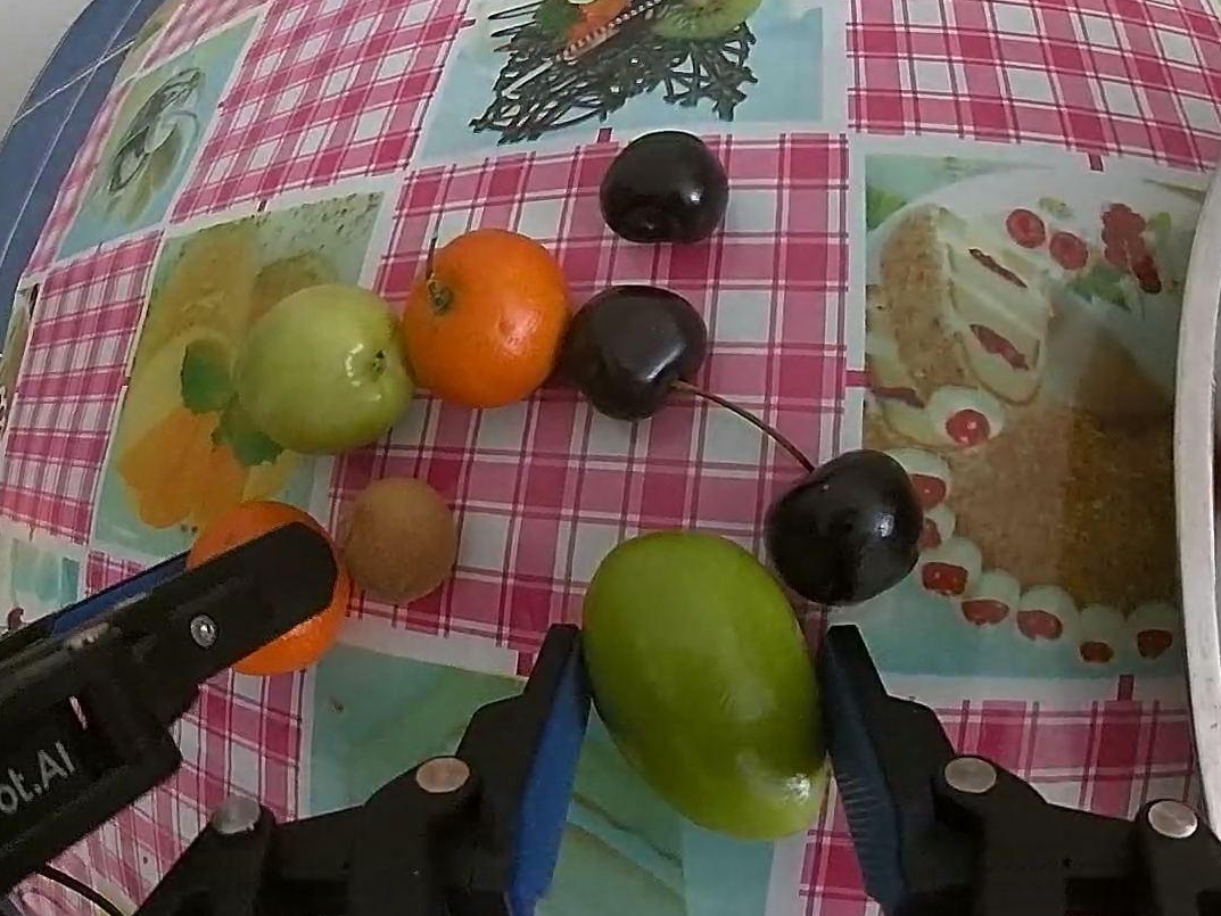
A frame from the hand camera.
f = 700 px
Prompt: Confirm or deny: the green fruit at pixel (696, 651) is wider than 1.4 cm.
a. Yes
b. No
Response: a. Yes

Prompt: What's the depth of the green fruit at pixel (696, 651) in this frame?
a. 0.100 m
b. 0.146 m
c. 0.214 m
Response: a. 0.100 m

